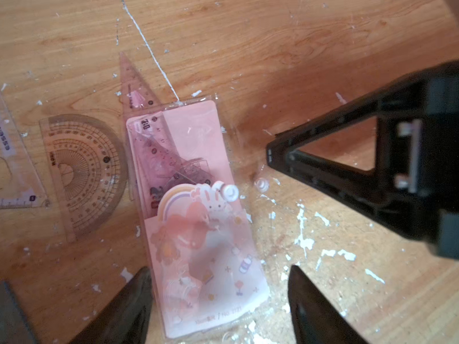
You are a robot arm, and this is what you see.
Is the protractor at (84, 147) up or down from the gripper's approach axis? up
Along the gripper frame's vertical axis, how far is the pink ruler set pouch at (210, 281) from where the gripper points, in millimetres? down by 47
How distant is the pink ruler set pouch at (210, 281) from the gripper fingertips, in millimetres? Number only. 56
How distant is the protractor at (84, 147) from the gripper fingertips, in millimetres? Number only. 147
